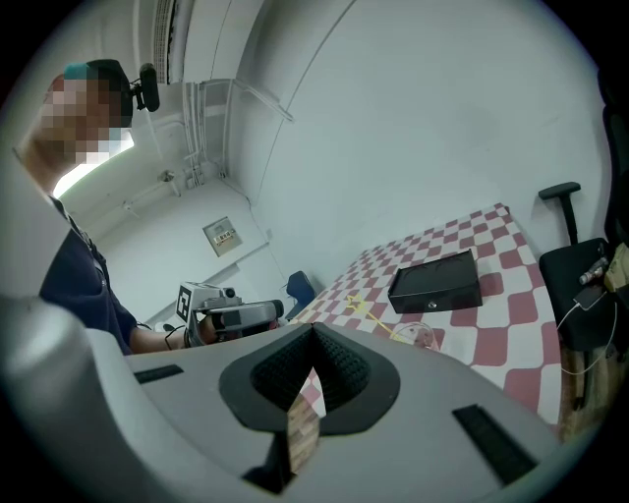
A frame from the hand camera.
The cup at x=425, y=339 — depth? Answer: The cup at x=425, y=339 sits about 0.239m away.
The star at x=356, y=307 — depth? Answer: The star at x=356, y=307 sits about 0.584m away.
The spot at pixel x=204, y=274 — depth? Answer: The spot at pixel x=204, y=274 sits about 1.948m away.
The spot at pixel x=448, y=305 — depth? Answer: The spot at pixel x=448, y=305 sits about 0.277m away.
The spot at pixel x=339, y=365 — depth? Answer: The spot at pixel x=339, y=365 sits about 0.073m away.
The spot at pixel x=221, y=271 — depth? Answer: The spot at pixel x=221, y=271 sits about 2.105m away.
